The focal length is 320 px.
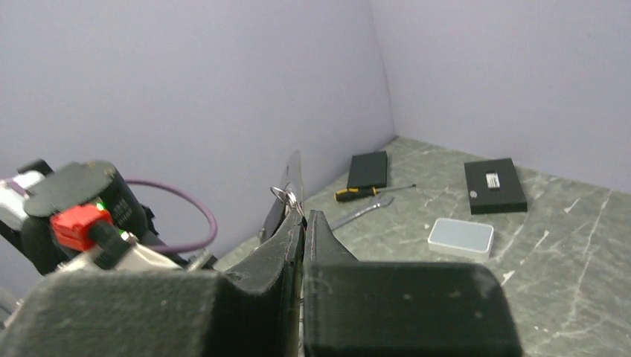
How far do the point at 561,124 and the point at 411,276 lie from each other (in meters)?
0.75

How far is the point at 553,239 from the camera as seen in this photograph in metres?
0.55

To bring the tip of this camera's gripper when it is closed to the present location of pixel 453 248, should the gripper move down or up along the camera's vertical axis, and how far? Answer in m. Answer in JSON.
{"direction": "down", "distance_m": 0.109}

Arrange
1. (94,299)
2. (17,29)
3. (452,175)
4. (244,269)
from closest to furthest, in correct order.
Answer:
(94,299), (244,269), (17,29), (452,175)

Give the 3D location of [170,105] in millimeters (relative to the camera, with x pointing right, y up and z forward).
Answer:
(-303, 144, 644)

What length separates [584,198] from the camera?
1.965ft

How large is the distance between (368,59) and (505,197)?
51.1 cm

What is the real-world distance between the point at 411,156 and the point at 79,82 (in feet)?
2.49

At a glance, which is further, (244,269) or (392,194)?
(392,194)

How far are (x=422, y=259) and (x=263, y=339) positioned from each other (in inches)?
23.37

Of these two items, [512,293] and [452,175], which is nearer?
[512,293]

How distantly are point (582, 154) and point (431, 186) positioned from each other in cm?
29.3

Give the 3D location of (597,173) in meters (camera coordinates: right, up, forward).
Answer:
(0.527, 0.006, 0.610)

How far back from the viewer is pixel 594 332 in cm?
42.0

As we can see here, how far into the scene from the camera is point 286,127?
0.81 m

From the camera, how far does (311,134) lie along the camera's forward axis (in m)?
0.86

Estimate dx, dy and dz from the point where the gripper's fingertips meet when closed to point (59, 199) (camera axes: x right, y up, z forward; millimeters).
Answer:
(-158, 4, 51)

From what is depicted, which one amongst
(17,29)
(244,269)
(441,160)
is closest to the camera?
(244,269)

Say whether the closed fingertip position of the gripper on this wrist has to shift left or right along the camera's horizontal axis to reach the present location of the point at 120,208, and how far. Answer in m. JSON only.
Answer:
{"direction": "left", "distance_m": 0.132}

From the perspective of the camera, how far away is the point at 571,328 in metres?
0.43

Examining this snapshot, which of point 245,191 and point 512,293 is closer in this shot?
point 512,293

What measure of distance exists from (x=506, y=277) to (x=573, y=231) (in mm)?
154

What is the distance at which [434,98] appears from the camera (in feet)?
2.76

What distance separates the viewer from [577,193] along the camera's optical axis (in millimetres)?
615

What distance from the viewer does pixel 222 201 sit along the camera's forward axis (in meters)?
0.77

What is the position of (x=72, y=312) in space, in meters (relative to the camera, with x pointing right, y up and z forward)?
(-0.024, -0.013, 0.031)

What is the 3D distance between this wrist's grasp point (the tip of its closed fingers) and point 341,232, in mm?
593
